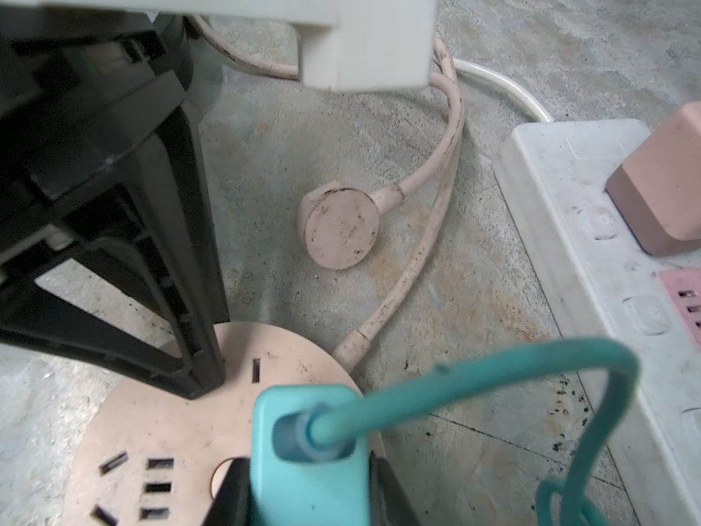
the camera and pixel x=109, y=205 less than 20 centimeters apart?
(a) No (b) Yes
b
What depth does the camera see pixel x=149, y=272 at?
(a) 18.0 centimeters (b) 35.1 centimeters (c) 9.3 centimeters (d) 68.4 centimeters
c
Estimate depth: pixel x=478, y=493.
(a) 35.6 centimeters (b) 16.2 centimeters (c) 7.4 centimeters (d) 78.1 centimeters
b
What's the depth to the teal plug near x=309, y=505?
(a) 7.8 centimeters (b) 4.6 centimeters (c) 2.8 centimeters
a
